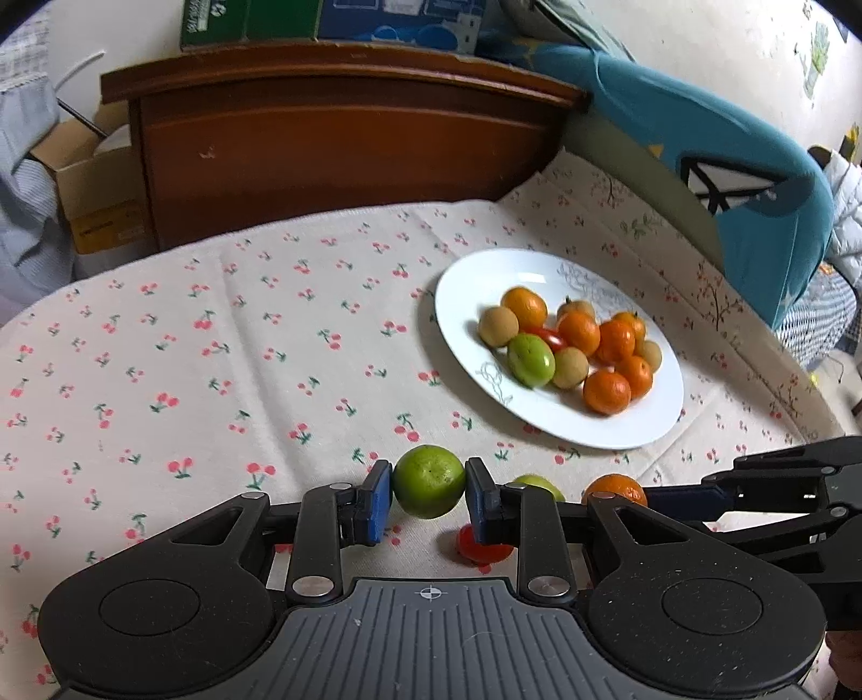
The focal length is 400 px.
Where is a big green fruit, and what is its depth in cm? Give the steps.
Location: (531, 363)
Edges: (511, 340), (550, 380)
Size in the image = √((550 − 511)² + (380 − 340)²) = 56 px
Physical size ≈ 3.4 cm
Distance = focal length × physical size / size in the image = 400 × 3.4 / 56 = 24.3 cm
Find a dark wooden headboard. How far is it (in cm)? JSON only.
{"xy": [243, 137], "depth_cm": 28.0}
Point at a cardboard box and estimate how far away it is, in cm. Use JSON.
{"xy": [106, 239], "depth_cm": 37.0}
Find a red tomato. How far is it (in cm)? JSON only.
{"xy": [501, 555], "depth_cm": 16.8}
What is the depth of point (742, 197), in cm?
24.5
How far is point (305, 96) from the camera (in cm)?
27.4
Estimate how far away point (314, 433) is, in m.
0.201
